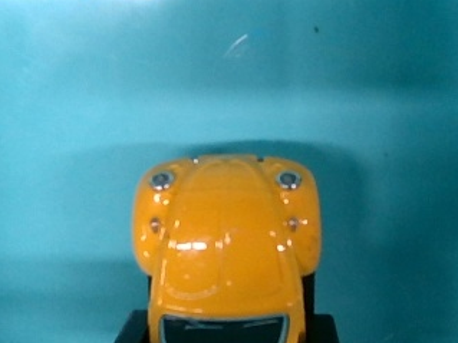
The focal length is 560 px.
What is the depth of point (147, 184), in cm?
14.7
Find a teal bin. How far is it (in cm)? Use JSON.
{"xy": [451, 7], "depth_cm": 16.9}
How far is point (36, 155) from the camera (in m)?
0.18
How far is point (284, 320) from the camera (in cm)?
13.1
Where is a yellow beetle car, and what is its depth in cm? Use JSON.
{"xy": [227, 226], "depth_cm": 13.5}
